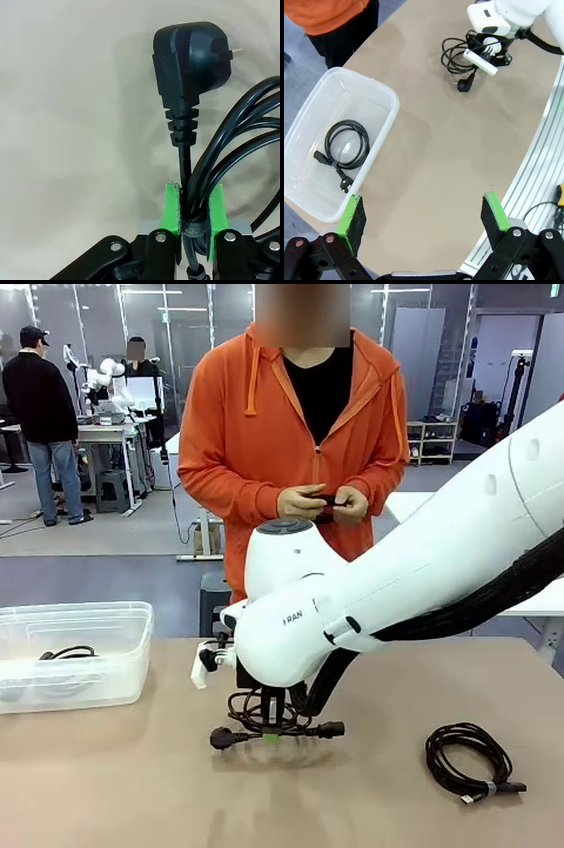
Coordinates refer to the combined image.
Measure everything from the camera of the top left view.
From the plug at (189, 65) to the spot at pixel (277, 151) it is 103 mm.
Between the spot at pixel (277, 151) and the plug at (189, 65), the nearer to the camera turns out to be the plug at (189, 65).
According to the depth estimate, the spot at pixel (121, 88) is 171 mm from the camera.
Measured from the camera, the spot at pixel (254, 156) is 181 mm away.
